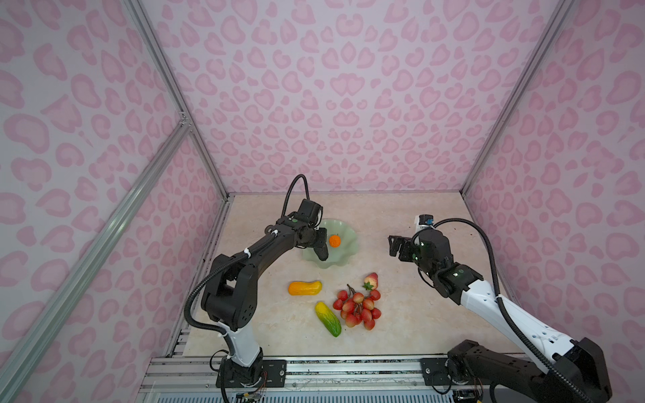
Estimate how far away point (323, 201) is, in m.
1.209
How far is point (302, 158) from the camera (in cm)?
112.0
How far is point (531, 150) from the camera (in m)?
0.872
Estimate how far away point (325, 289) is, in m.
0.921
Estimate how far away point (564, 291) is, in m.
0.761
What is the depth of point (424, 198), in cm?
122.0
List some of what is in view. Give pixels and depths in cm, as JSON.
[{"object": "red fake strawberry", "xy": [371, 281], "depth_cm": 88.8}, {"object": "yellow orange fake mango", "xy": [313, 287], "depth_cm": 88.8}]
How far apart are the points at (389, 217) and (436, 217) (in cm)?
21.4
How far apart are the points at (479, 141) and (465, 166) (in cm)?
13.4
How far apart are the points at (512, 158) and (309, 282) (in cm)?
89.9
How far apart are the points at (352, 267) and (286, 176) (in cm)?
53.6
